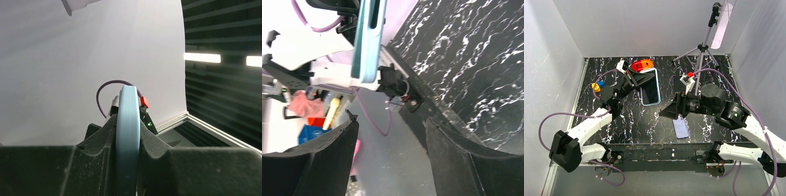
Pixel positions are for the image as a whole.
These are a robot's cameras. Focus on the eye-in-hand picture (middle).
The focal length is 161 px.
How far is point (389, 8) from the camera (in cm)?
68.7
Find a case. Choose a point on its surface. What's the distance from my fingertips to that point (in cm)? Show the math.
Where the fingertips would meet: pixel (391, 120), depth ≈ 14.9 cm
Case: pixel (369, 39), depth ≈ 10.0 cm
Ahead = object depth − fingertip depth = 10.0 − 14.9 = -4.9 cm
Right of the fingertips ≈ -1.3 cm
Down from the fingertips ≈ -5.8 cm
Straight-line distance = √(ahead² + right² + down²) = √((-4.9)² + (-1.3)² + (-5.8)²) = 7.7 cm
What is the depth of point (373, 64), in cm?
10.9
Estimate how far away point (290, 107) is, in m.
1.264
